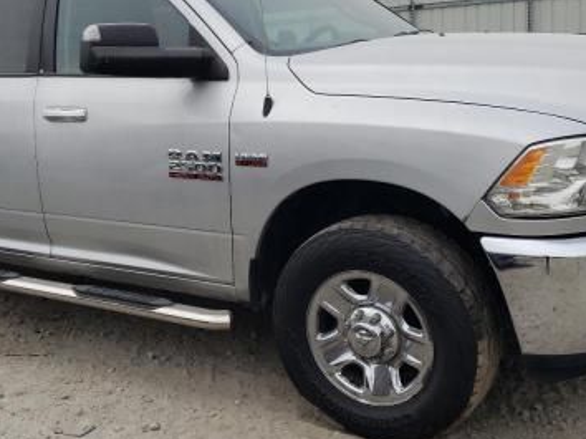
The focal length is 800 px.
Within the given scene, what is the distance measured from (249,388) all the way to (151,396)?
0.44 m

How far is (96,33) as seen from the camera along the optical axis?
298 cm

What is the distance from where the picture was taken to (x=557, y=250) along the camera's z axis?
257cm

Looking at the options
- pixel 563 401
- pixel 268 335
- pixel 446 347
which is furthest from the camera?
pixel 268 335

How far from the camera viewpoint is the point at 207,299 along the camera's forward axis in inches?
143

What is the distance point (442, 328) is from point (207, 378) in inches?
53.8

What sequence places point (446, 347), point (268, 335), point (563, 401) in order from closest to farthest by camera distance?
1. point (446, 347)
2. point (563, 401)
3. point (268, 335)

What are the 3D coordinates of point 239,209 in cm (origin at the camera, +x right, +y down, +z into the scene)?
(-21, -4, 313)

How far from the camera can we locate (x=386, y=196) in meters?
3.02

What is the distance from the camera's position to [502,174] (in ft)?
8.47

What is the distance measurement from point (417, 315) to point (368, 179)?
20.0 inches

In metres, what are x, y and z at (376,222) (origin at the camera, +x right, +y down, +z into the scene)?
(0.30, 0.01, 2.91)

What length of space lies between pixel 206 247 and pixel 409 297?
896 mm

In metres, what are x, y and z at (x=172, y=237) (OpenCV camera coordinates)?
(-0.51, 0.08, 3.34)

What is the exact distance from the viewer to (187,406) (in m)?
3.46

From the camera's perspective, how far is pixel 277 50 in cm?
319

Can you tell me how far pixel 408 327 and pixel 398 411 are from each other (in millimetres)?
316

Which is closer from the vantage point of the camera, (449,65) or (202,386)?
(449,65)

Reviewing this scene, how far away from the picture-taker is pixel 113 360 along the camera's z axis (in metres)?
3.97

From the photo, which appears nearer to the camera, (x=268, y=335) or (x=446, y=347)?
(x=446, y=347)

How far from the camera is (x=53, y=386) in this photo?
369cm

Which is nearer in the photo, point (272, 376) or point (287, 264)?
point (287, 264)

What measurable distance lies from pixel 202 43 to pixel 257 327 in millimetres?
1674
